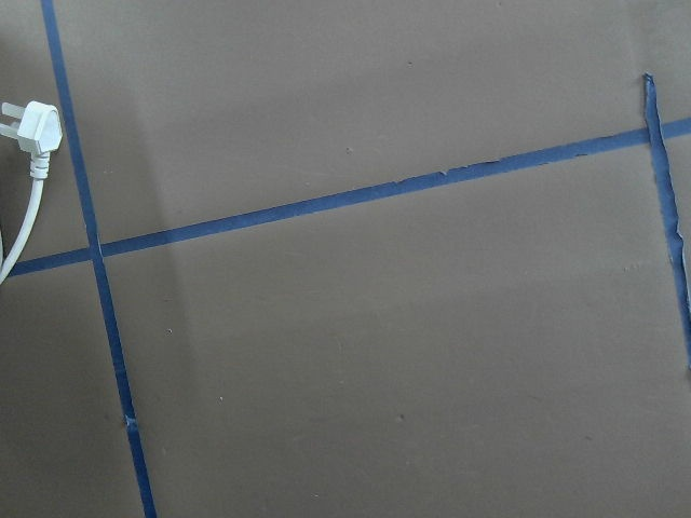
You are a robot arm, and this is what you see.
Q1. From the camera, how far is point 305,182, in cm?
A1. The depth is 35.8 centimeters.

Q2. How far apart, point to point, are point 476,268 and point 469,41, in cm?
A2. Estimated: 15.2 centimeters.

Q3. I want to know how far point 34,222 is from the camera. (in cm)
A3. Looks like 39.2 centimeters.

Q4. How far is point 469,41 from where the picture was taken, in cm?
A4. Estimated at 33.7 centimeters.

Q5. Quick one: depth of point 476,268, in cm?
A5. Roughly 34.2 centimeters.

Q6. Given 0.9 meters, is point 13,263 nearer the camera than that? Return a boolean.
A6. True

